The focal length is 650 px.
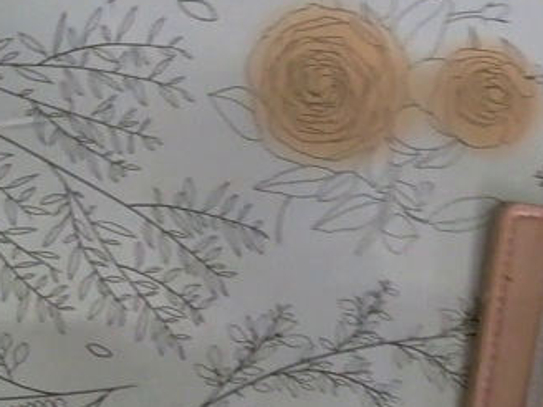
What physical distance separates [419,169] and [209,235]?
0.055 metres

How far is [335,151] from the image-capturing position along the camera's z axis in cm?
16.1

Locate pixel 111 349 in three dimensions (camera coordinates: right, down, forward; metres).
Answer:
(-0.037, 0.035, 0.155)

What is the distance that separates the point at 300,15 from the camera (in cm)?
16.0

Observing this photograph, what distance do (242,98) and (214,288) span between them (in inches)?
1.84

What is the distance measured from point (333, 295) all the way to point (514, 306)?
0.152 ft

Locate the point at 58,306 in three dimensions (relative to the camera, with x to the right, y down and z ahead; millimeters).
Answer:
(-49, 24, 155)

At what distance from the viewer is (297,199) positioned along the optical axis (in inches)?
6.28

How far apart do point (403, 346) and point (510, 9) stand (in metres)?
0.093

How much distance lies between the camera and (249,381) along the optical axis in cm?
15.8

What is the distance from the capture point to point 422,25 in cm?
16.3

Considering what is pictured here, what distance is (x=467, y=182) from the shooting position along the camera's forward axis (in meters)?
0.163

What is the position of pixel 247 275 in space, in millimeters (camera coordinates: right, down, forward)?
(-6, 18, 158)

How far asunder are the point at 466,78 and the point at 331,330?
0.240 ft

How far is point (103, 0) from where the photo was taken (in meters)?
0.156

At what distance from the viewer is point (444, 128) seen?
0.535 feet

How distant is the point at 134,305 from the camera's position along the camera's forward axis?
0.512ft
